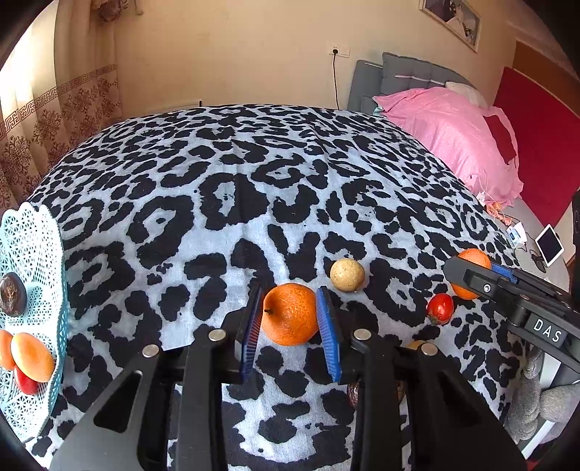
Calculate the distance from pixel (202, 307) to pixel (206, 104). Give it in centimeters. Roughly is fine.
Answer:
About 154 cm.
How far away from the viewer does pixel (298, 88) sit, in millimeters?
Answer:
Around 1333 mm.
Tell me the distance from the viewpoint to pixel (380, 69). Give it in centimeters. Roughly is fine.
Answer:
I'd say 122 cm.
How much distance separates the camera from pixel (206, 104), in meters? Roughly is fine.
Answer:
Roughly 1.25 m.
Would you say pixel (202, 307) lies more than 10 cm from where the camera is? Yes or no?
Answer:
yes
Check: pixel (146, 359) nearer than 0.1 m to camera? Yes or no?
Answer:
yes
